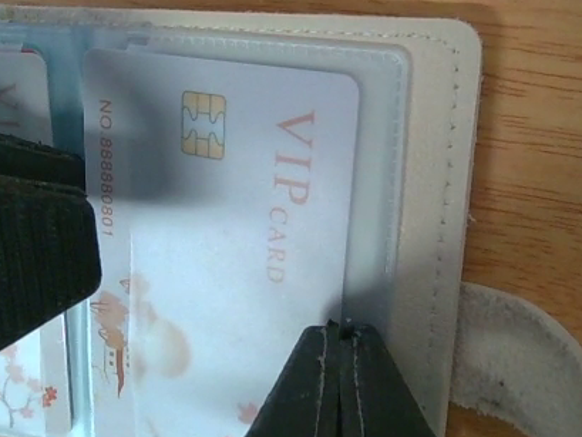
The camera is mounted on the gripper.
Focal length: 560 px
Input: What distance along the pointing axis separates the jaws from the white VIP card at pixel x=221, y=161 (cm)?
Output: Approx. 1.5cm.
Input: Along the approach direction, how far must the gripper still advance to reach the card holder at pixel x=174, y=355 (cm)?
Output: Approx. 0.9cm.
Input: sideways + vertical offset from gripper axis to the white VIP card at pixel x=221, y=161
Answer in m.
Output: 0.020m left and 0.029m up.
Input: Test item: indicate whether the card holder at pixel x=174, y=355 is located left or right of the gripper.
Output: Left.
